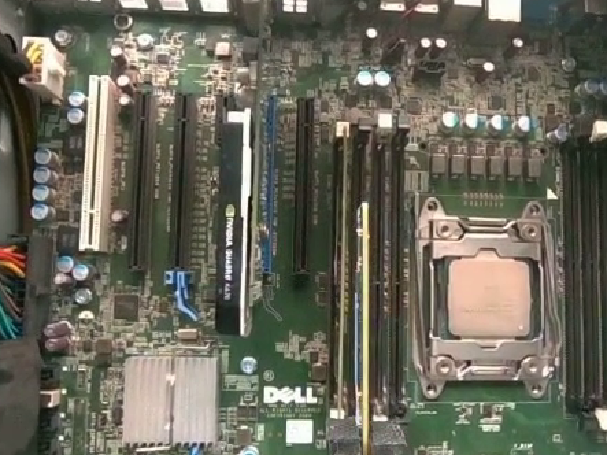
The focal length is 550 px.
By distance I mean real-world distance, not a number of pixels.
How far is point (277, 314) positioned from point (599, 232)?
0.585 ft

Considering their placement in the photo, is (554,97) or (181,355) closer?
(181,355)

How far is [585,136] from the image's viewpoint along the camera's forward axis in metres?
0.275

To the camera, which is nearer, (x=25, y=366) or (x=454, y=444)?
(x=25, y=366)

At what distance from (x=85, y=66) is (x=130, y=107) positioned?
0.107 feet

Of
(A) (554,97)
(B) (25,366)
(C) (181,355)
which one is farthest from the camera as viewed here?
(A) (554,97)

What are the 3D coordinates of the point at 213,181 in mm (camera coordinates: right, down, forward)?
(-46, -23, 280)

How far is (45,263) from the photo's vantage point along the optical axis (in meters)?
0.263

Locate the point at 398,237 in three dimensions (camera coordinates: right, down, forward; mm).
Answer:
(49, 5, 278)

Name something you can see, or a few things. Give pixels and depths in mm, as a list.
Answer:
- CPU socket [488, 298]: 273 mm

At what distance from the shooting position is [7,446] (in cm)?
21.7

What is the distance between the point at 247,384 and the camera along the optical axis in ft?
0.893

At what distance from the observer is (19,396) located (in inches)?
8.92

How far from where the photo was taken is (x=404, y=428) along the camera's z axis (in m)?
0.271

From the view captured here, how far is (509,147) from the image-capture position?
28.8 centimetres

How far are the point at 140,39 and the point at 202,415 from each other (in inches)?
7.59

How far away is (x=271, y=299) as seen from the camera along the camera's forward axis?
10.89 inches

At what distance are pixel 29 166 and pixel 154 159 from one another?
0.061m
